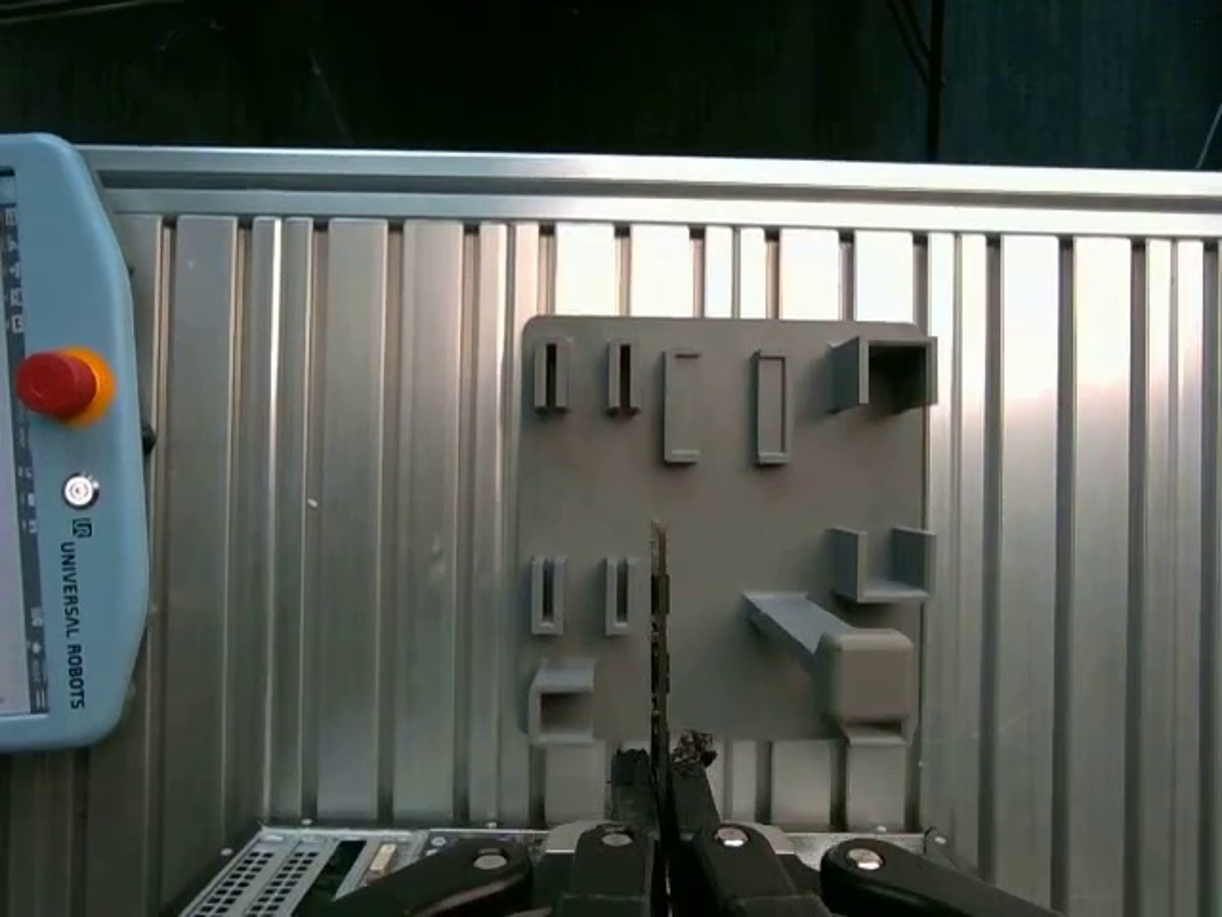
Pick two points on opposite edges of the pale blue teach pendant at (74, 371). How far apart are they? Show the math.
Real size: about 28.5 cm
Edge pixels: (74, 149), (74, 746)
Apparent size = 746 - 149 = 597 px
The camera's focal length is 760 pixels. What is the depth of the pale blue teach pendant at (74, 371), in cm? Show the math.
Distance = focal length * real size / apparent size = 760 * 28.5 / 597 = 36.3 cm
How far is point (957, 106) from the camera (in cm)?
125.9
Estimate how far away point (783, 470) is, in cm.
39.0
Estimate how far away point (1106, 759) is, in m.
0.399
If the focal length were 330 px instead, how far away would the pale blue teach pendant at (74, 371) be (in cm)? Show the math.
Distance = focal length * real size / apparent size = 330 * 28.5 / 597 = 15.8 cm
